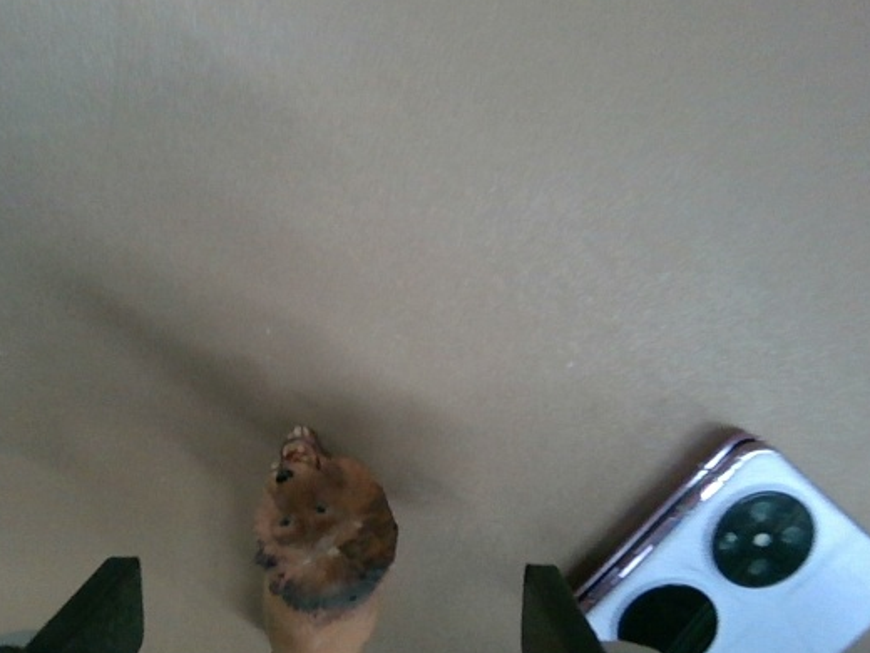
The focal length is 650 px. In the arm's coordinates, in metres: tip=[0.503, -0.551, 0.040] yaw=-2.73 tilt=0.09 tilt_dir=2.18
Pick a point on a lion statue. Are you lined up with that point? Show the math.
Lion statue: pixel (322, 595)
Going straight down, the gripper lands at: (334, 605)
Gap right in the image ~ -0.002 m
Gap up in the image ~ 0.008 m
Image right, in the arm's axes = (cos(yaw), sin(yaw)) = (cos(-2.73), sin(-2.73)) = (-0.916, -0.400)
Image up, in the arm's axes = (-sin(yaw), cos(yaw)) = (0.400, -0.916)
Move = gap right * image right + gap up * image up = -0.002 * (-0.916, -0.400) + 0.008 * (0.400, -0.916) = (0.005, -0.007) m
Goal = tip + move = (0.503, -0.551) + (0.005, -0.007) = (0.508, -0.558) m
Distance to move = sqrt(0.005**2 + (-0.007)**2) = 0.009 m
Lined up (within 0.02 m)? 0.009 < 0.02, so yes
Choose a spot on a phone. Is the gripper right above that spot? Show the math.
Phone: pixel (747, 563)
Going straight down, the gripper lands at: (334, 605)
Gap right in the image ~ 0.124 m
Gap up in the image ~ -0.007 m (measured parallel to the ground, though from here the point appears above the landing spot)
Image right, in the arm's axes = (cos(yaw), sin(yaw)) = (cos(-2.73), sin(-2.73)) = (-0.916, -0.400)
Image up, in the arm's axes = (-sin(yaw), cos(yaw)) = (0.400, -0.916)
Move = gap right * image right + gap up * image up = 0.124 * (-0.916, -0.400) + (-0.007) * (0.400, -0.916) = (-0.116, -0.043) m
Goal = tip + move = (0.503, -0.551) + (-0.116, -0.043) = (0.387, -0.594) m
Distance to move = sqrt((-0.116)**2 + (-0.043)**2) = 0.124 m
Lined up (within 0.02 m)? 0.124 >= 0.02, so no
